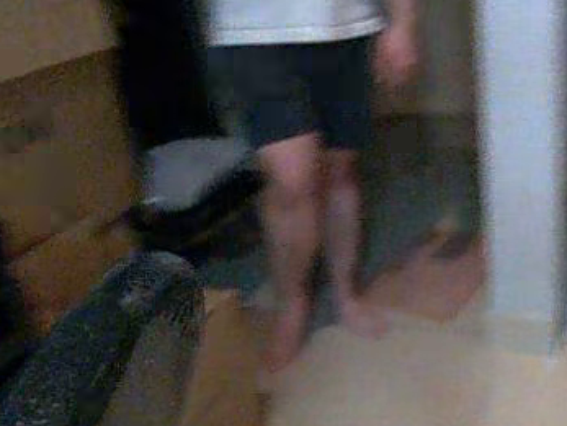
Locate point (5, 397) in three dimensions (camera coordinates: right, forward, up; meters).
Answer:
(-0.028, 0.069, -0.019)

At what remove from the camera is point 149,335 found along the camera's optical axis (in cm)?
8.0

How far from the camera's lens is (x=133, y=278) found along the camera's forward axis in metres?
0.09

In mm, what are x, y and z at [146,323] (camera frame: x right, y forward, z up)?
(-16, 79, -13)

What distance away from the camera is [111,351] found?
7.3 cm

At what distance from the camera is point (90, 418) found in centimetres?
6.7

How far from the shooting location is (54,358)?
0.07 m

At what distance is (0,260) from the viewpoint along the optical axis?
3.087 feet

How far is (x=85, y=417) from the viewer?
6.7 centimetres

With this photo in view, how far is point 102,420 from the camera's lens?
0.07 metres

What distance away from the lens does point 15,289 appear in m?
0.96
